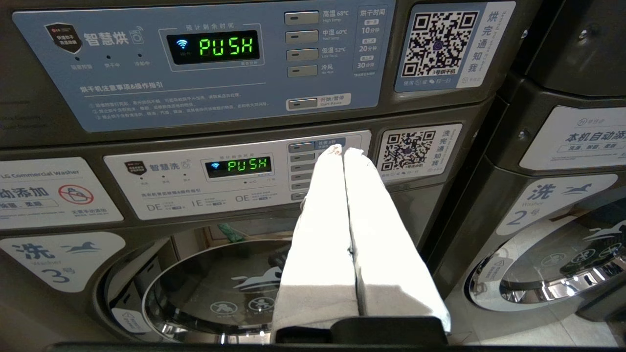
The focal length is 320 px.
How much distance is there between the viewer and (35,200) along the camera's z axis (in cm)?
36.0

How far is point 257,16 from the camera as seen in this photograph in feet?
0.819

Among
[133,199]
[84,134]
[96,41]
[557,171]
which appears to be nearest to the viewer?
[96,41]

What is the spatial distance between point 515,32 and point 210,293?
609 millimetres

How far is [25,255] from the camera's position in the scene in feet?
1.412

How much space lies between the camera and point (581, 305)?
1051 millimetres

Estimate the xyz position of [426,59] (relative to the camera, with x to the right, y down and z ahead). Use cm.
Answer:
(11.2, -11.7, 31.5)

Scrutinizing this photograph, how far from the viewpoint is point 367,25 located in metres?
0.272

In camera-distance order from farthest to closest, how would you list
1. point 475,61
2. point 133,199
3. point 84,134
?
point 133,199 > point 475,61 > point 84,134

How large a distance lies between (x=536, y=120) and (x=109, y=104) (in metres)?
0.498

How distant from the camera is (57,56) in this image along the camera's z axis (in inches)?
9.80

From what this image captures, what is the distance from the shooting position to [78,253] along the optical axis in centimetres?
43.9

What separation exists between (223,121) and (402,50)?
183mm

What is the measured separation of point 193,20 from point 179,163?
0.153 m

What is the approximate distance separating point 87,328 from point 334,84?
0.677 m

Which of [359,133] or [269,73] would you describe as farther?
[359,133]

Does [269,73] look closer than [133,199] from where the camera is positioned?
Yes

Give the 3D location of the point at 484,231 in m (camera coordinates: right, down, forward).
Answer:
(0.319, 0.098, 0.593)

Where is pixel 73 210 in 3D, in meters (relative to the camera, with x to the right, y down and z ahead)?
(-0.284, 0.038, 0.378)

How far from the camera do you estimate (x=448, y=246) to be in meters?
0.664

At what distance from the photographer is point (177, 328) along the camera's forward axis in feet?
2.185

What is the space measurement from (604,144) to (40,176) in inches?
27.69

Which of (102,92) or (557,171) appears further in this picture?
(557,171)
